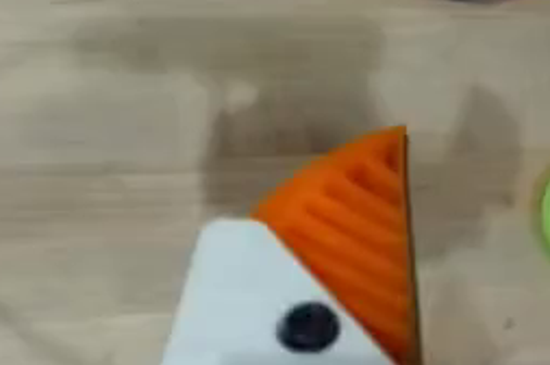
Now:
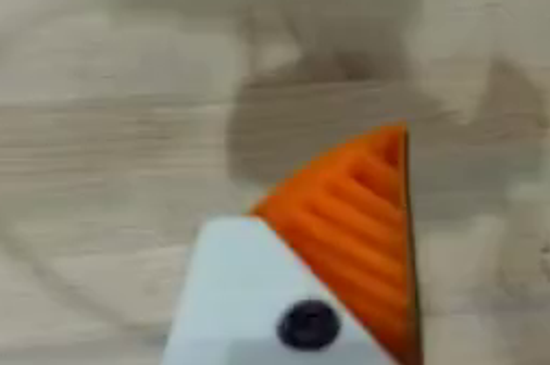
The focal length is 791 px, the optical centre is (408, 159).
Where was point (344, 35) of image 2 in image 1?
[314, 109]
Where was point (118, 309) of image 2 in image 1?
out of view
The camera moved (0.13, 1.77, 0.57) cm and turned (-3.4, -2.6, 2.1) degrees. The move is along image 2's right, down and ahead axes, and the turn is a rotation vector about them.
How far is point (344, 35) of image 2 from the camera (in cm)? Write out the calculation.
In image 1: (314, 109)
Lens distortion: small
Without the rotation = (314, 109) rotated by (3.4, 2.6, -2.1) degrees = (347, 65)
Disparity in y = 65 − 35 = 30 px
Pixels from centre = 65 − 159 = -94 px
Depth = (focal length × move down − pixels from centre × move ahead) / disparity = (791 × 1.77 − (-94) × 0.57) / 30 = (1400.07 − (-53.58)) / 30 = 1453.65 / 30 = 48.5 cm
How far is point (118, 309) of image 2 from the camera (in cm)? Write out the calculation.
In image 1: out of view, so can't triangulate
Depth ≈ 47.8 cm
